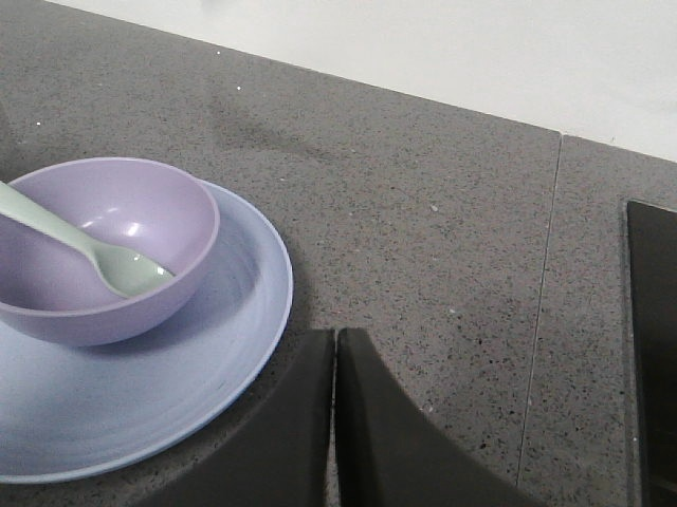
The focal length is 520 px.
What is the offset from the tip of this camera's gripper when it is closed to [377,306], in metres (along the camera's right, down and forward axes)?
(0.025, 0.014, 0.212)

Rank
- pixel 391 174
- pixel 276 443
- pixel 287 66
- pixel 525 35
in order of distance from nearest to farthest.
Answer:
pixel 276 443 → pixel 391 174 → pixel 525 35 → pixel 287 66

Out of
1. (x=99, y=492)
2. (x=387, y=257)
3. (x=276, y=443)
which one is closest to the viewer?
(x=276, y=443)

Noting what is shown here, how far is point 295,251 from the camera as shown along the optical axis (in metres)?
0.36

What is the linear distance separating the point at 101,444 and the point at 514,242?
30.6cm

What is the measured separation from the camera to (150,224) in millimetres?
339

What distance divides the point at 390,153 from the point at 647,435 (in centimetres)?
29.6

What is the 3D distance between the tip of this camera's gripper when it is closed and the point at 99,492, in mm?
182

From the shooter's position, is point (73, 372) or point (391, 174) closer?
point (73, 372)

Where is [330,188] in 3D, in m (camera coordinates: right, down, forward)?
(-0.006, -0.040, 0.429)

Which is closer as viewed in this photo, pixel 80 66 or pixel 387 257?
pixel 387 257

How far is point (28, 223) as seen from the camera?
0.31 meters

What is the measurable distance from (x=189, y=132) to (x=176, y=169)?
145 mm

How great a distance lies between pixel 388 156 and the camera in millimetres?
477

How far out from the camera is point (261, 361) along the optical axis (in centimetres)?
26.9

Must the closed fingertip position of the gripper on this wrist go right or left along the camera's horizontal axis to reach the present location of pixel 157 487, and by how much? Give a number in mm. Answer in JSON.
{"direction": "left", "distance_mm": 83}

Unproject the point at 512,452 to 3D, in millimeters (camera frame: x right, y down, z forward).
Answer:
(89, 110, 270)

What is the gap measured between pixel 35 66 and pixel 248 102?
0.700 ft

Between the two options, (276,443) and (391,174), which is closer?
(276,443)

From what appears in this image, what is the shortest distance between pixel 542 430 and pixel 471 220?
0.18 meters

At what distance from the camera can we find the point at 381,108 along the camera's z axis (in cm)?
54.8

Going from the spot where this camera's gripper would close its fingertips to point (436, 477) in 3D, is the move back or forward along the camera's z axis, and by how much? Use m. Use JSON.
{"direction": "back", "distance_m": 0.056}

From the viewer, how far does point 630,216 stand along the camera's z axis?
1.462 feet

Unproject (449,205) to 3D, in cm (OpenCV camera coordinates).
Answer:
(9.1, -2.6, 42.9)

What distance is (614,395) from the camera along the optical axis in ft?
1.00

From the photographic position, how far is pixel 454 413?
0.916 ft

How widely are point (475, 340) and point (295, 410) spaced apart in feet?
0.85
